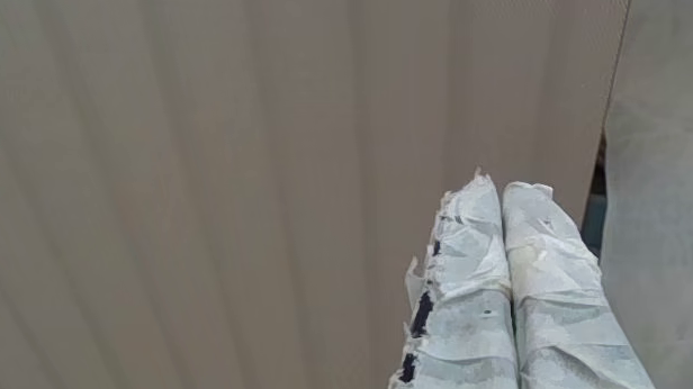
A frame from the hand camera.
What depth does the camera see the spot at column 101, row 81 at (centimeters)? About 36.4 centimeters.
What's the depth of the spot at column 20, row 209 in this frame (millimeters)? About 424 millimeters.
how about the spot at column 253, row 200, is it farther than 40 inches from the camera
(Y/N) N.
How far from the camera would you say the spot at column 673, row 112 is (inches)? About 17.8 inches.
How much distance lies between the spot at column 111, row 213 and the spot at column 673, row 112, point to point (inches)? About 13.3 inches.
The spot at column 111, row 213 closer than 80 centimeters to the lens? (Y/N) Y.
